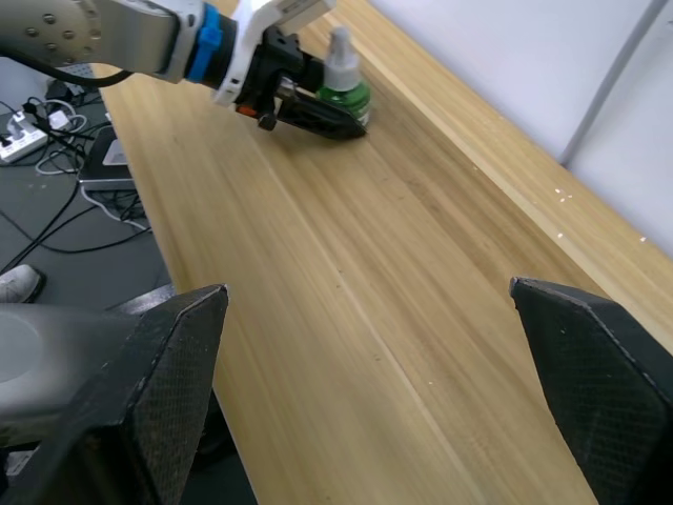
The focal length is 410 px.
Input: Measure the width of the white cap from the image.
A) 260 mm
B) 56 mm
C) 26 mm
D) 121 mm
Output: C
